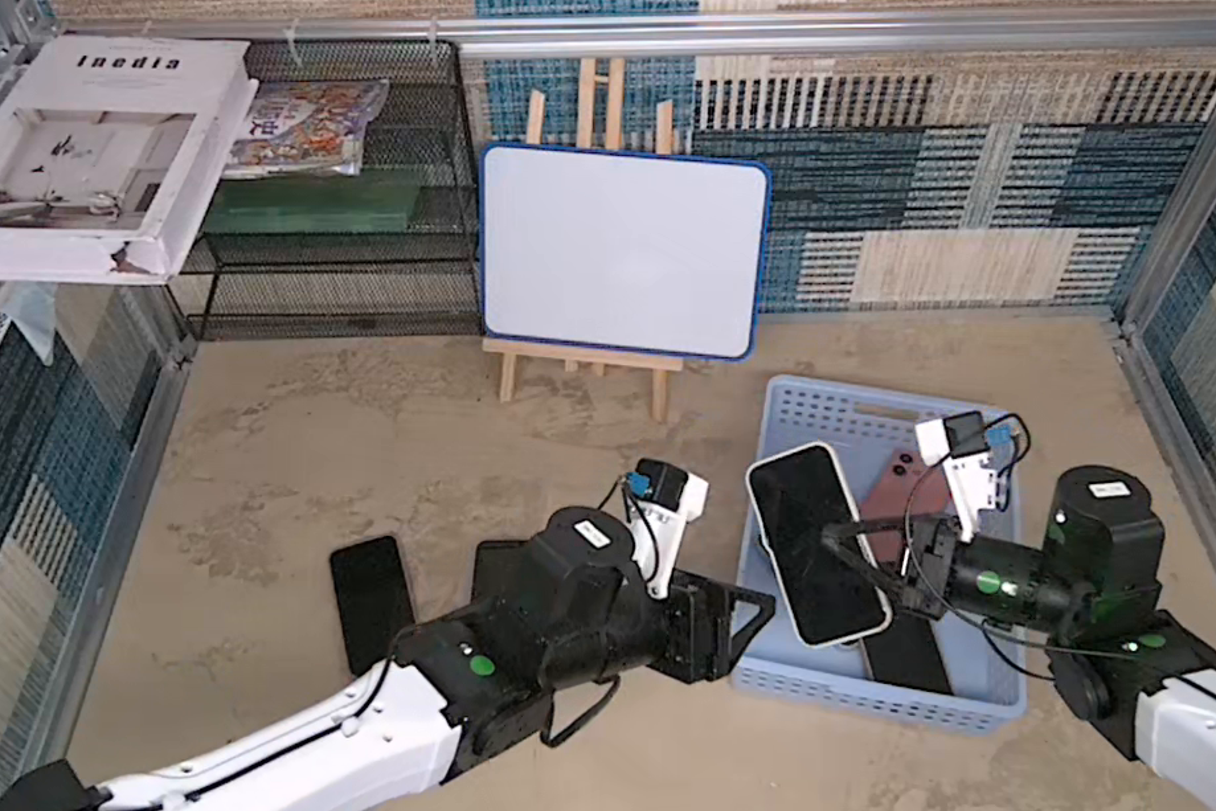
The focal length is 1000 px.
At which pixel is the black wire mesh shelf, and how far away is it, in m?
(388, 250), 1.170 m
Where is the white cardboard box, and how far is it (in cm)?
(103, 156), 76.6 cm
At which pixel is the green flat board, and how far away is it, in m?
(387, 201), 1.029 m
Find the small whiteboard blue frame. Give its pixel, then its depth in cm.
(656, 228), 139.2 cm
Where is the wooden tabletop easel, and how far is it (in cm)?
(610, 73), 98.7 cm
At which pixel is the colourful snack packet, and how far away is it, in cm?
(316, 128), 85.8 cm
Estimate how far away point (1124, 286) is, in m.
1.243
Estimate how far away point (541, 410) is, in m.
1.148
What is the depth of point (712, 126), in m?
1.071
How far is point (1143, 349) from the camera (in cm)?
125.8
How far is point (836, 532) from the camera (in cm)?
76.5
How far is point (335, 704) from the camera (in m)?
0.539
